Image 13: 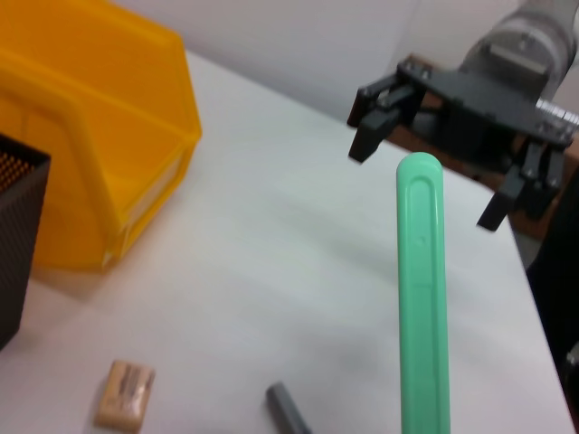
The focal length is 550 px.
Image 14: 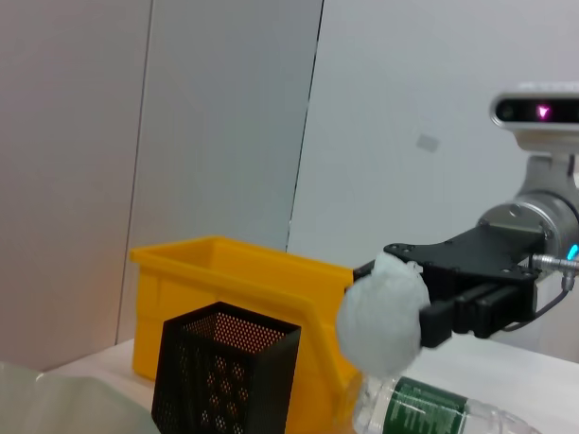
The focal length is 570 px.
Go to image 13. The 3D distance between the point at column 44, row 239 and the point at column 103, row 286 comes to 2 inches.
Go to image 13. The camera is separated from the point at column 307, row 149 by 24 inches.
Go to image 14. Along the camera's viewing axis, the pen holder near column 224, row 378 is 14 inches out.
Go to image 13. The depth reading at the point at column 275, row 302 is 15 inches.
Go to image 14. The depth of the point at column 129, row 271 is 24 inches.
